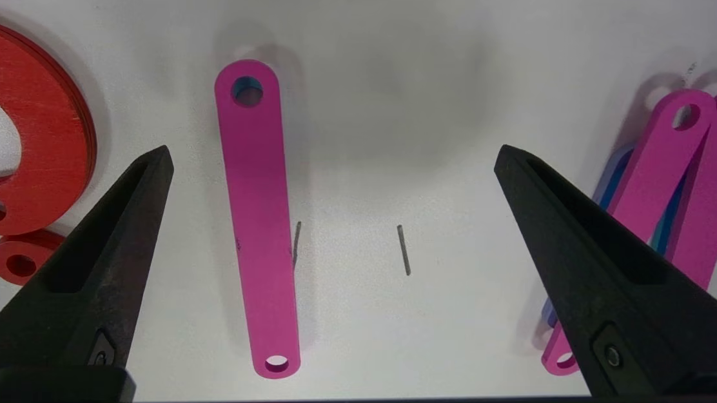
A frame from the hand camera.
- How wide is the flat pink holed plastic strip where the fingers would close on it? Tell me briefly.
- Probably around 20 mm.
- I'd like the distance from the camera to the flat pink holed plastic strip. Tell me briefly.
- Estimated at 145 mm.
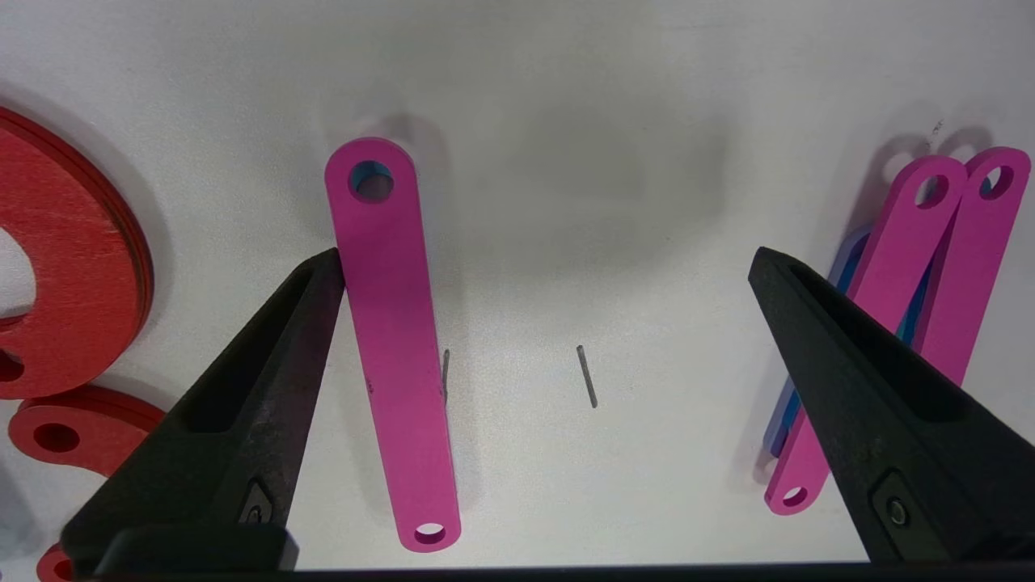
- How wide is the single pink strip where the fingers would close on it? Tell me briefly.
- Probably around 20 mm.
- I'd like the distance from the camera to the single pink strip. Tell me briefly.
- Estimated at 133 mm.
